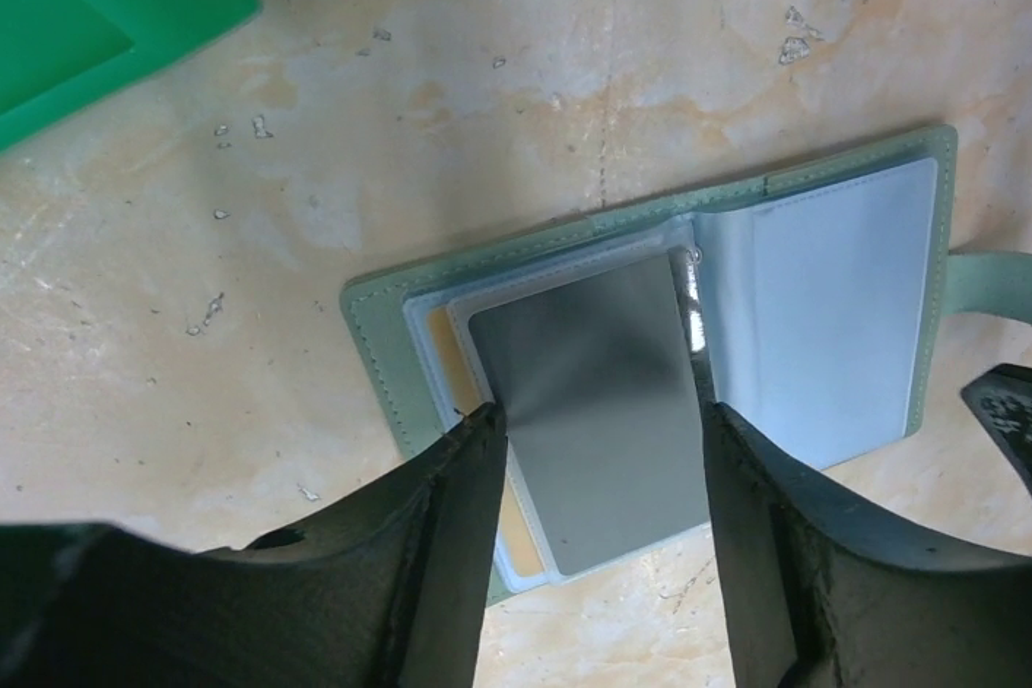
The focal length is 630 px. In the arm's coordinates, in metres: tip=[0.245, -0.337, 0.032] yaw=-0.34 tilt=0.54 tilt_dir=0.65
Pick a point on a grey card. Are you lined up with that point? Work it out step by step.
Grey card: at (581, 345)
Spot straight below the gripper: (587, 394)
Error right in the image ≈ -0.002 m
Error up in the image ≈ 0.013 m
Image right, in the arm's axes = (cos(yaw), sin(yaw)) = (cos(-0.34), sin(-0.34)) = (0.943, -0.333)
Image up, in the arm's axes = (-sin(yaw), cos(yaw)) = (0.333, 0.943)
Move = error right × image right + error up × image up = -0.002 × (0.943, -0.333) + 0.013 × (0.333, 0.943) = (0.002, 0.013) m
Goal = tip + move = (0.245, -0.337) + (0.002, 0.013) = (0.247, -0.324) m
Length of the move = √(0.002² + 0.013²) = 0.013 m
Lined up (within 0.02 m)? 0.013 < 0.02, so yes
